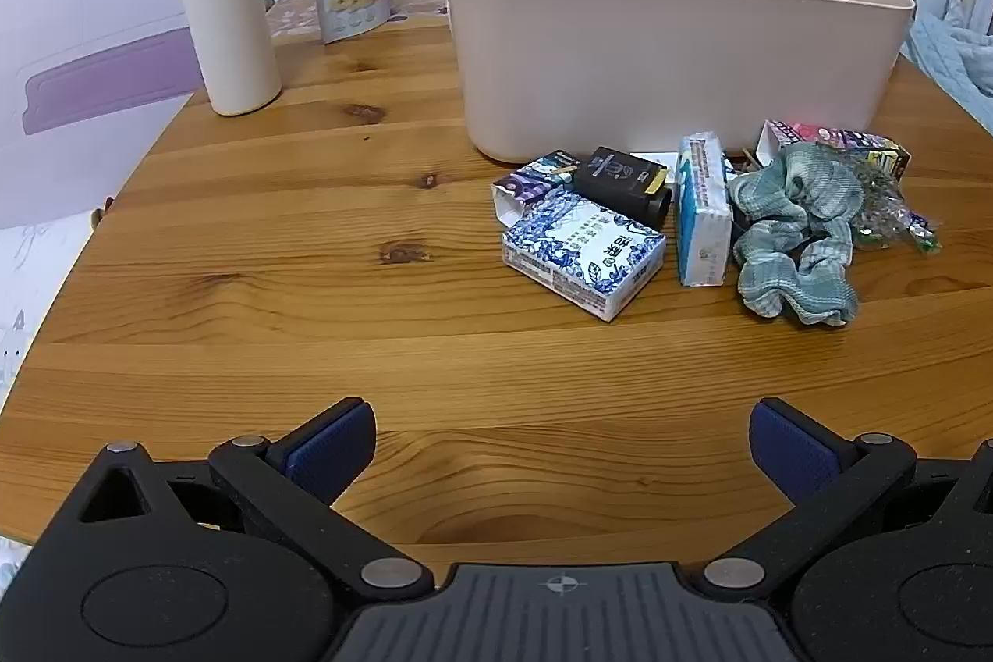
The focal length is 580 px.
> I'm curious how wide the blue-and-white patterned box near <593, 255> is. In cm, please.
6.6 cm
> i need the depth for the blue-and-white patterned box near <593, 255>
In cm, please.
26.5 cm
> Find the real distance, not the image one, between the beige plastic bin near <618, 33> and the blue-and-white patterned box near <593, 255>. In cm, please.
11.6 cm
